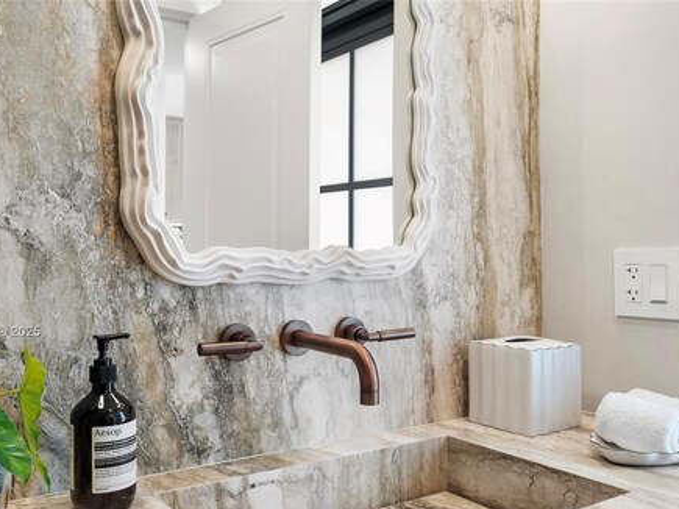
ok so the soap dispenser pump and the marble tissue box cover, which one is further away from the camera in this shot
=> The marble tissue box cover
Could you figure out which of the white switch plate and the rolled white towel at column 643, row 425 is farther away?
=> The white switch plate
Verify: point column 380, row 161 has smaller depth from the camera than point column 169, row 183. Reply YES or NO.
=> NO
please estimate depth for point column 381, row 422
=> 4.5 feet
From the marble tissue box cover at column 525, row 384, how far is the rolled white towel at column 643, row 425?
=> 0.7 feet
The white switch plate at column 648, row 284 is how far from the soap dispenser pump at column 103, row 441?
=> 2.8 feet
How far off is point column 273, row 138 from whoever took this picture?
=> 4.1 feet
